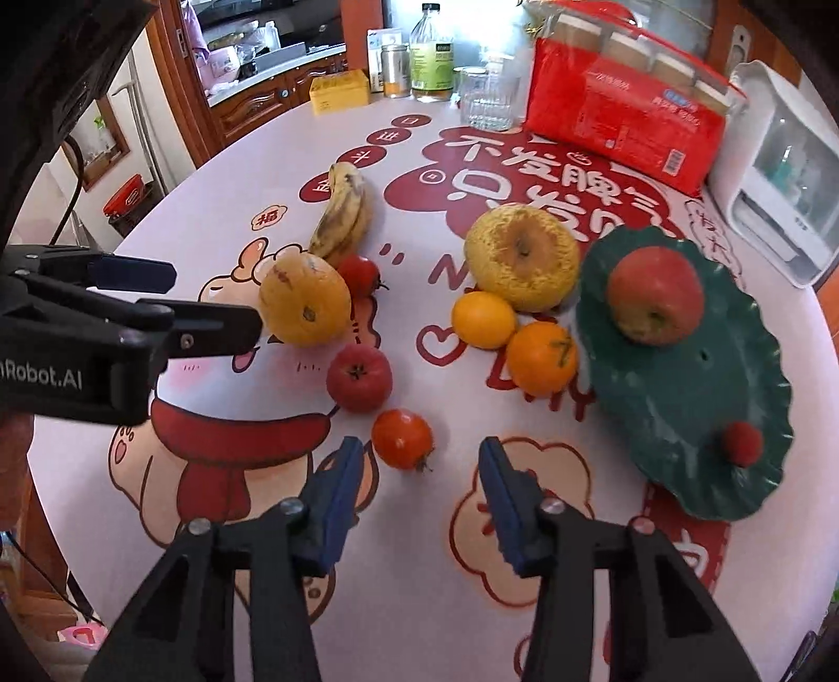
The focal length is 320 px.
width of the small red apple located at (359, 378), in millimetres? The span of the small red apple located at (359, 378) from edge to edge is 33 millimetres.
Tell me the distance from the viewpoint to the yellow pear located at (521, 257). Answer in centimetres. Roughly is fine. The range from the camera to the yellow pear located at (521, 257) is 16 centimetres.
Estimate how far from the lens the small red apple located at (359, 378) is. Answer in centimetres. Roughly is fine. From the viewpoint of this photo, the small red apple located at (359, 378) is 15 centimetres away.
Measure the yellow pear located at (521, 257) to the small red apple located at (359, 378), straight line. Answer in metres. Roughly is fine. Measured in 3D, the distance from the yellow pear located at (521, 257) to the small red apple located at (359, 378) is 0.11 metres.
